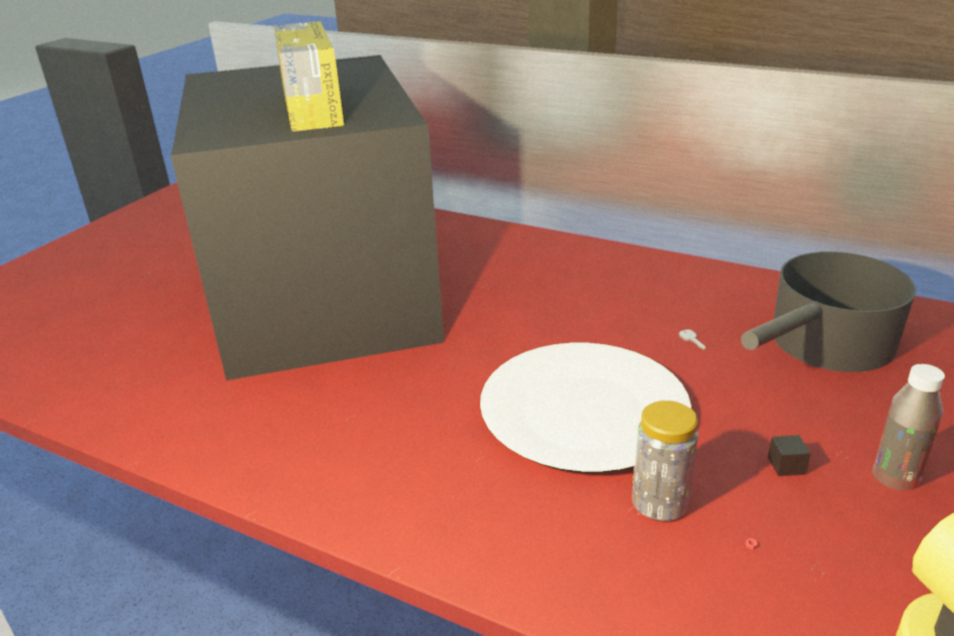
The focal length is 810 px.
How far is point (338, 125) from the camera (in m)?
1.018
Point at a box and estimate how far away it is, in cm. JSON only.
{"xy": [308, 76], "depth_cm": 97.9}
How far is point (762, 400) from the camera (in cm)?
103.5
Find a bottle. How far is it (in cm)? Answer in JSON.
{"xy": [910, 430], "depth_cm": 85.1}
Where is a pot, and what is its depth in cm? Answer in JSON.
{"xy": [835, 327], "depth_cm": 105.1}
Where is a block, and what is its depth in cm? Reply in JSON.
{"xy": [789, 455], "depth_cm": 90.0}
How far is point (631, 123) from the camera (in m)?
1.426
